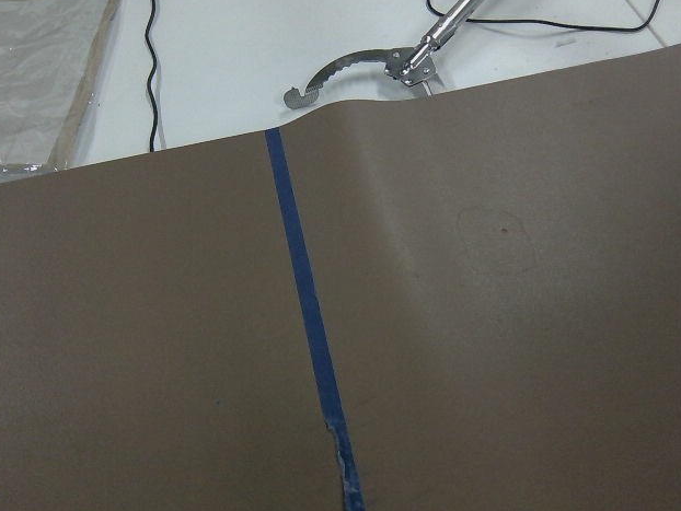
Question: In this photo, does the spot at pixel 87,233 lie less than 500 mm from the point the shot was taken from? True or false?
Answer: True.

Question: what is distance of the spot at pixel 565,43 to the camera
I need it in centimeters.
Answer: 53.1 cm.

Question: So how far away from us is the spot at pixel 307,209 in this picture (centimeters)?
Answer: 31.5 cm.

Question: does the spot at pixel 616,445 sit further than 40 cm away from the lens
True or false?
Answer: False.

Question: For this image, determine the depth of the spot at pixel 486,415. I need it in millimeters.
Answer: 249 mm.

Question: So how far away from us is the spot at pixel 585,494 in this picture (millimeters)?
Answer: 229 mm.

